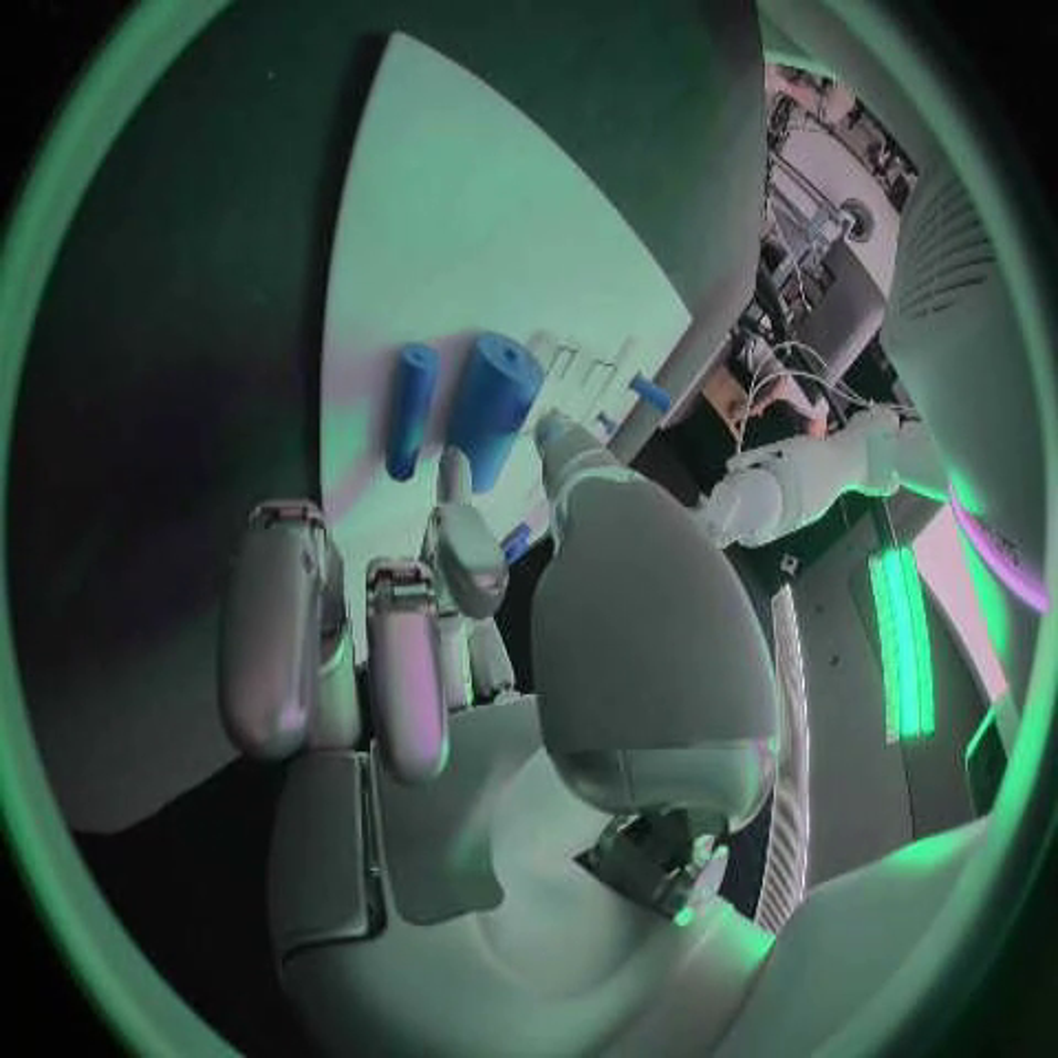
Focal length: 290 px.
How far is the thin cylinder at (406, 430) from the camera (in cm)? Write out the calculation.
Actual size ≈ 4.9 cm
Edge pixels: (398, 481), (421, 346)
Apparent size = √((421 - 398)² + (481 - 346)²) = 137 px
Distance = focal length × actual size / apparent size = 290 × 4.9 / 137 = 10.4 cm
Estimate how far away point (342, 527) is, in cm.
13.4
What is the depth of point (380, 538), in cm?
16.6
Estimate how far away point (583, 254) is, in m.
0.118
